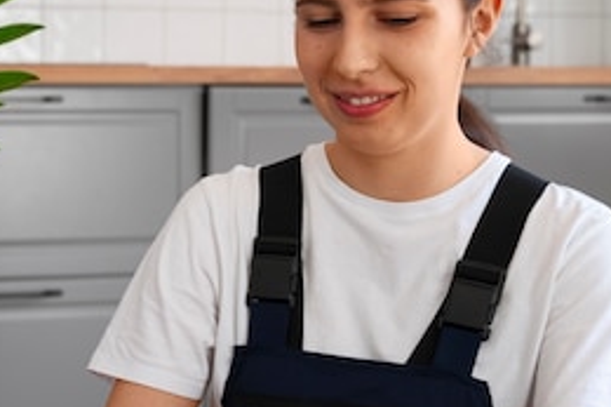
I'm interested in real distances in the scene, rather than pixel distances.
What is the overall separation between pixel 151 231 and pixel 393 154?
2.26 meters

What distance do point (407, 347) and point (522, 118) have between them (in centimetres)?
256

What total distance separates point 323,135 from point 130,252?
509 mm

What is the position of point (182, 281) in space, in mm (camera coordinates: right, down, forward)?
(-104, 65, 1444)

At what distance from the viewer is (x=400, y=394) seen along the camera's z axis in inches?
53.1

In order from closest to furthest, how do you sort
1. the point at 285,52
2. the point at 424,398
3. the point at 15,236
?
the point at 424,398, the point at 15,236, the point at 285,52

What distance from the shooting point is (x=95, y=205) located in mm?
3605

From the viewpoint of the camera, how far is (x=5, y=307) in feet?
11.6

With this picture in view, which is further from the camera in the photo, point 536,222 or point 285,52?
point 285,52

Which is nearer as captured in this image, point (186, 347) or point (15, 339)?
point (186, 347)

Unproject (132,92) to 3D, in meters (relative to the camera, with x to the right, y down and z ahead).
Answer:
(-0.36, -0.23, 3.61)

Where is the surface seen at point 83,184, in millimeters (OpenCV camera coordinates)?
(-465, -40, 3591)

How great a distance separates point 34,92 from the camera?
355 centimetres

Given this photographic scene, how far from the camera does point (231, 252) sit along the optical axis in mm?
1454

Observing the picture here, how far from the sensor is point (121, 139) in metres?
3.61

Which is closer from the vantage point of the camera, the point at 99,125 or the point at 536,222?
the point at 536,222

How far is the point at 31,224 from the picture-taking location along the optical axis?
356cm

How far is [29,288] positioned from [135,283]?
2.13m

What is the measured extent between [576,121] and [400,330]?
2.64 metres

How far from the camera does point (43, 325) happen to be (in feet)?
11.7

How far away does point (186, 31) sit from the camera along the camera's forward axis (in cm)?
431

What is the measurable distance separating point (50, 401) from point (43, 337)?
137mm

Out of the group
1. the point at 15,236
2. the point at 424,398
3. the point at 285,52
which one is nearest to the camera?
the point at 424,398
